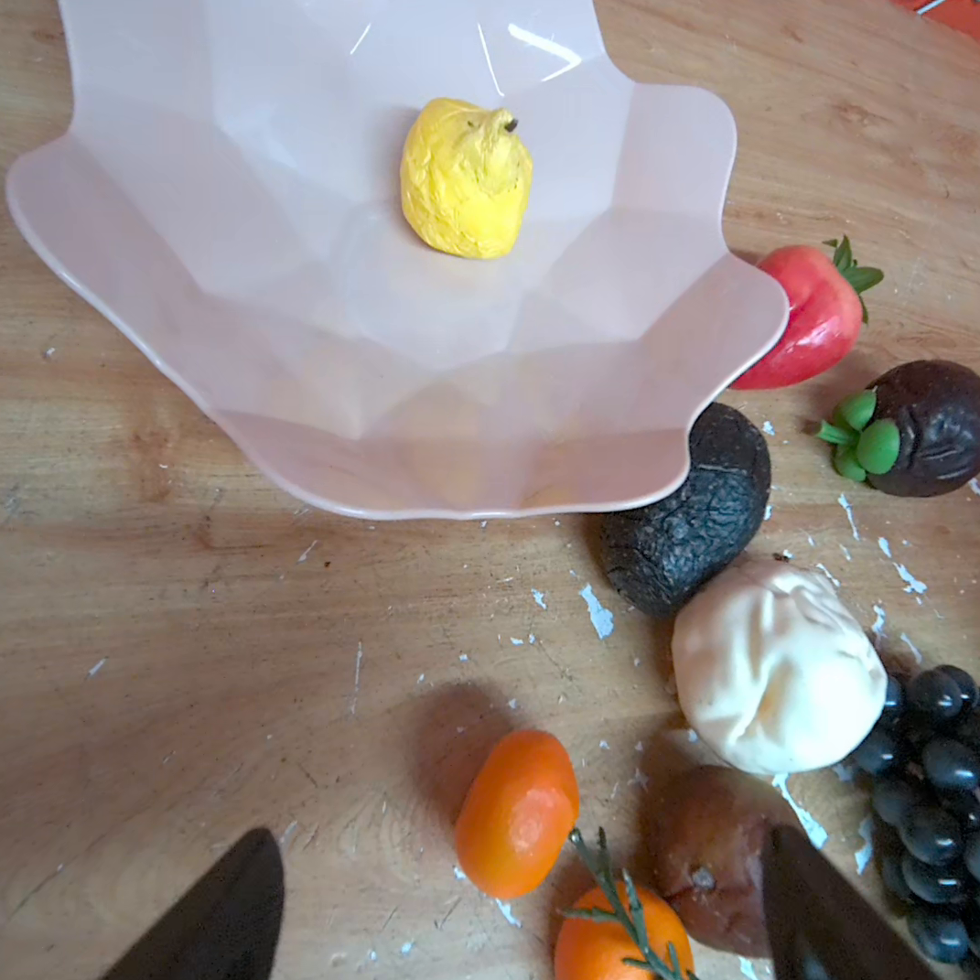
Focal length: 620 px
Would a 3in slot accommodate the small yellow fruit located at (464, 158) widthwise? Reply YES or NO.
YES.
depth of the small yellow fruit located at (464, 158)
9.1in.
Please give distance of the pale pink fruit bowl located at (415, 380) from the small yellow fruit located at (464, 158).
3.1in.
